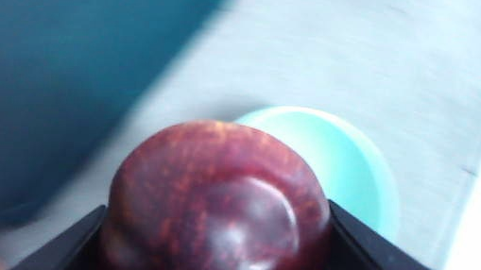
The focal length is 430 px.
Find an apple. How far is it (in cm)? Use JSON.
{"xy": [216, 228], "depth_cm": 8.8}
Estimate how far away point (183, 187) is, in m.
0.092
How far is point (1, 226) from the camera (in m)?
0.284
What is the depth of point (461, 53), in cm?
40.4
